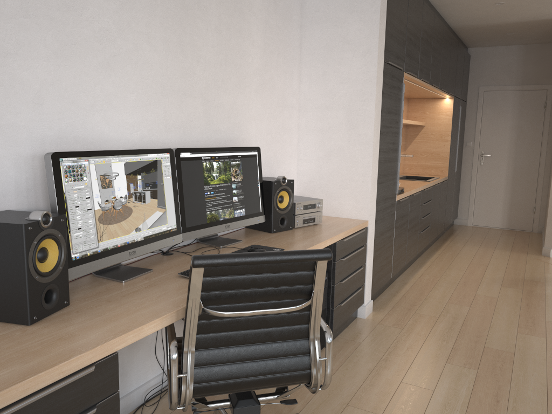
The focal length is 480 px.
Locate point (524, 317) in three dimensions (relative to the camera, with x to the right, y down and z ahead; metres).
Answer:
(1.93, 0.85, 3.70)

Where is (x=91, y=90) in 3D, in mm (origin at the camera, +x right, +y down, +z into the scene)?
(-766, -484, 1983)

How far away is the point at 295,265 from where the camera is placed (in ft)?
5.23

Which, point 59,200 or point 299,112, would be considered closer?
point 59,200

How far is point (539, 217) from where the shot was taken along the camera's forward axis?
701 centimetres

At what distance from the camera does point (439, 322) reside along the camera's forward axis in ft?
11.7

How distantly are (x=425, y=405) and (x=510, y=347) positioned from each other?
1052 millimetres

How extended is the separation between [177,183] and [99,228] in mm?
556

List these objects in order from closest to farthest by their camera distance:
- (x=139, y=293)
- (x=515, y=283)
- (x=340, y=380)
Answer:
(x=139, y=293), (x=340, y=380), (x=515, y=283)

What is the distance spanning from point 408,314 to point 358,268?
0.67 meters

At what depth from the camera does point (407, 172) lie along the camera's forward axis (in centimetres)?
665

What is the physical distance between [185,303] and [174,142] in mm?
1018

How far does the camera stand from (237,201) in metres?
2.73

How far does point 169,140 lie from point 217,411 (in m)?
1.32

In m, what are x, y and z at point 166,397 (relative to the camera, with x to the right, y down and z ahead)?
(-0.57, 0.99, 2.48)

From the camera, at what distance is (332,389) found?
2.59 metres

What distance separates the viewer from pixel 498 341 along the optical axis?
3.25m

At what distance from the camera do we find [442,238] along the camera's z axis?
21.4 ft

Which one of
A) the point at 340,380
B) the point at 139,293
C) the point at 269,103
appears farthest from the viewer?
the point at 269,103

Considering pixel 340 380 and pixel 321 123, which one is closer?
pixel 340 380

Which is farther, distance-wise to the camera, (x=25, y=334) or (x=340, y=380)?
(x=340, y=380)

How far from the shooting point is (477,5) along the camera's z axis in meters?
4.86

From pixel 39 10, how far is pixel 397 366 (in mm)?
2565
